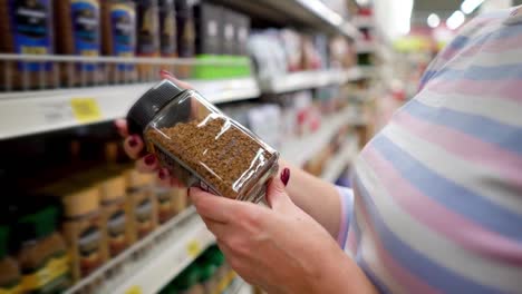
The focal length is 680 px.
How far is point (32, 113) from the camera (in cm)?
65.9
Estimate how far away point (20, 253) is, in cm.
70.9
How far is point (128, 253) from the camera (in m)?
0.870
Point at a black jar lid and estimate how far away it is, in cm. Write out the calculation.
Location: (151, 105)
Opposite edges: (128, 128), (173, 82)
Size in the image = sqrt((173 - 128)**2 + (128 - 82)**2) = 64 px
Physical size ~ 6.2 cm
Depth = focal length * physical size / size in the image = 680 * 6.2 / 64 = 65.9 cm
